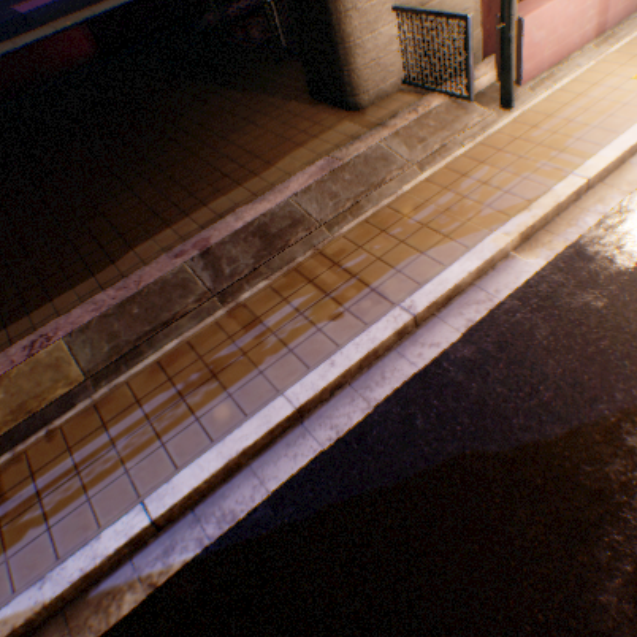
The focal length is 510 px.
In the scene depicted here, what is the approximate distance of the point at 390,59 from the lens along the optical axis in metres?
7.75

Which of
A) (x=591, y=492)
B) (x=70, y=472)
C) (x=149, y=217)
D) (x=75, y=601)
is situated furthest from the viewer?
(x=149, y=217)

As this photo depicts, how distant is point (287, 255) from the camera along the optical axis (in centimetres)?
616

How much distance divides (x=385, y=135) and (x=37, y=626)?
262 inches

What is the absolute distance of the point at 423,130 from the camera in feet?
23.4

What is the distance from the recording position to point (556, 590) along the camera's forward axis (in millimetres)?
3427

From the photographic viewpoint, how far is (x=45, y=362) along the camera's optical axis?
565 centimetres

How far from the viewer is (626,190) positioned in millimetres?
5827

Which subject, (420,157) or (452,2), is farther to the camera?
(452,2)

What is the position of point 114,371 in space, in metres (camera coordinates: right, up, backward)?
(-2.19, -0.56, -5.52)

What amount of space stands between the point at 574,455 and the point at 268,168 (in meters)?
5.50

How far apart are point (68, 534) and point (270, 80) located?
8.57 m

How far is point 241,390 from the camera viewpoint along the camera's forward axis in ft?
16.2

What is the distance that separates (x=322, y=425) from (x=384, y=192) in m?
3.35

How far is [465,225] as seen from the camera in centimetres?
579

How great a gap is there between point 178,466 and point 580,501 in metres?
3.26

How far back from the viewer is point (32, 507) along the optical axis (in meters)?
4.63

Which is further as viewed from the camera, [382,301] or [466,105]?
[466,105]

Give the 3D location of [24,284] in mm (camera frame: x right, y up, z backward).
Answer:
(-3934, 468, -6851)

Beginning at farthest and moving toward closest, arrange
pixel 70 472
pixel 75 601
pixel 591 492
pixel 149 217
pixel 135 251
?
pixel 149 217, pixel 135 251, pixel 70 472, pixel 75 601, pixel 591 492

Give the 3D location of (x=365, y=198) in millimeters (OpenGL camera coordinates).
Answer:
(610, 1568, -6535)

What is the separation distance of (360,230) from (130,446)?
11.5ft

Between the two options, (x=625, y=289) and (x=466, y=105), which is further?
(x=466, y=105)
